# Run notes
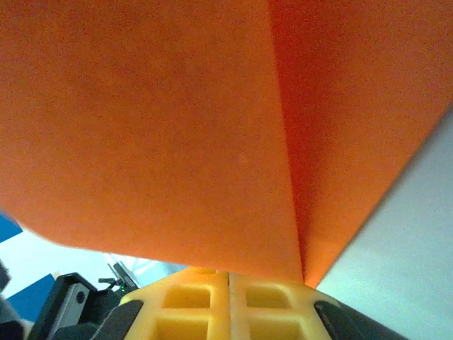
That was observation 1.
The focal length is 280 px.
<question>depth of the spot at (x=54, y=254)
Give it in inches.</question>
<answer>26.4</answer>
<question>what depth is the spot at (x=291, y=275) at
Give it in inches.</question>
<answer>2.9</answer>
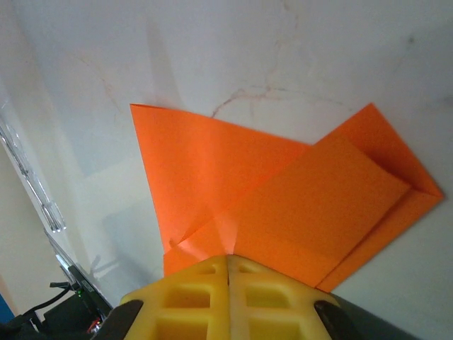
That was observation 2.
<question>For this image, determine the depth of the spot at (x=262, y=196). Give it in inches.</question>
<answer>2.7</answer>
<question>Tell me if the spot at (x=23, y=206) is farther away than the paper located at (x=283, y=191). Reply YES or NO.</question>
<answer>YES</answer>
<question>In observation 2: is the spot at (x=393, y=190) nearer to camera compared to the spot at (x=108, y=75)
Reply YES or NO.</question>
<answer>YES</answer>
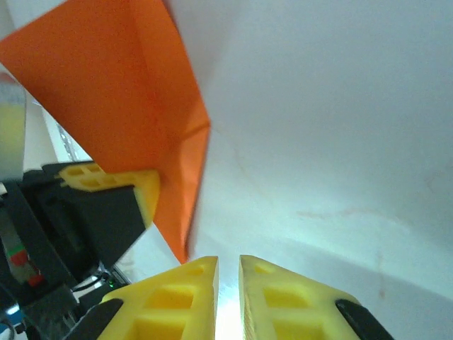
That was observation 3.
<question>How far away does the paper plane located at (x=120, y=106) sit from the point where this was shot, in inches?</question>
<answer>6.7</answer>
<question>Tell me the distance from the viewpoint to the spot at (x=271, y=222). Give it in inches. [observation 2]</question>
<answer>2.7</answer>
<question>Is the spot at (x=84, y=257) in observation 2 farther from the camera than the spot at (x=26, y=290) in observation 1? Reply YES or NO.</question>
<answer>NO</answer>
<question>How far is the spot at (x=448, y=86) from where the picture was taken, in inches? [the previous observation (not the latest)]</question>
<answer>1.4</answer>
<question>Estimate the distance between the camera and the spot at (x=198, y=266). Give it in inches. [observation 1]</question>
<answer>3.2</answer>
